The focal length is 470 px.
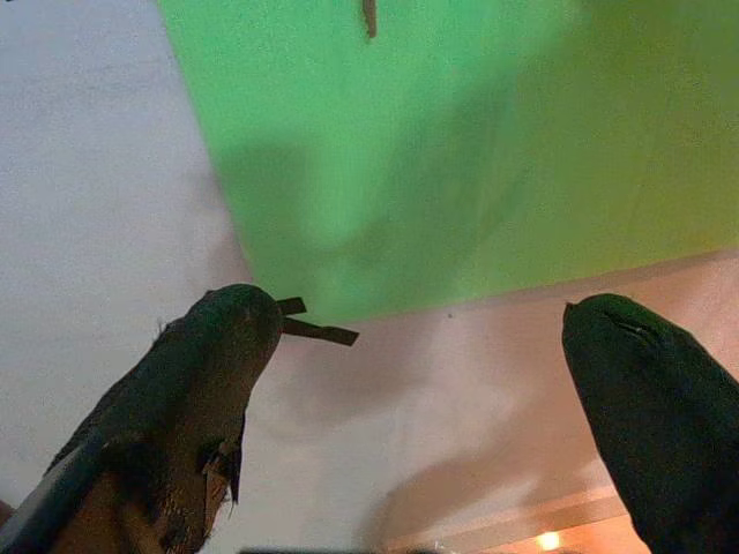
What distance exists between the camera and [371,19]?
220 mm

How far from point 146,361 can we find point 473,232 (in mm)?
269

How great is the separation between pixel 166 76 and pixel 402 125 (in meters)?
0.12

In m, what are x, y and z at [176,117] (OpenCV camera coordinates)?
(-0.099, -0.080, 0.233)

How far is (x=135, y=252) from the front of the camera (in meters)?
0.28

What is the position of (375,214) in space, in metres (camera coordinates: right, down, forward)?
(0.001, -0.039, 0.291)

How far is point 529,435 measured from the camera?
0.52m

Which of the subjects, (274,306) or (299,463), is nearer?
(274,306)

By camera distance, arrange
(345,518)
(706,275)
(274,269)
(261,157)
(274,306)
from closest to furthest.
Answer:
1. (274,306)
2. (261,157)
3. (274,269)
4. (706,275)
5. (345,518)

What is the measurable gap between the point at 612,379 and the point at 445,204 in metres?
0.23

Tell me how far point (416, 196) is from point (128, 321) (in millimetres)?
204

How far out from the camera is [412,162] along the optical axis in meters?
0.27

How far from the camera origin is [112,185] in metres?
0.25

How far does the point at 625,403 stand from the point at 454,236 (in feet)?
0.79

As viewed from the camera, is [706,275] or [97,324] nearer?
[97,324]

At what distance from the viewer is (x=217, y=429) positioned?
0.07 meters

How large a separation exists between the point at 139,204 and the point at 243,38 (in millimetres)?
107

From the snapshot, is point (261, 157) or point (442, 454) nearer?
point (261, 157)

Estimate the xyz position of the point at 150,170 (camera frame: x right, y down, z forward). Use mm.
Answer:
(-118, -57, 248)

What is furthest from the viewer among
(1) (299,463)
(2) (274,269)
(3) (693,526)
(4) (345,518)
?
(4) (345,518)

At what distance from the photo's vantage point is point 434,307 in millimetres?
356

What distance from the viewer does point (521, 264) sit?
344 millimetres

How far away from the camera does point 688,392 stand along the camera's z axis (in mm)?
66
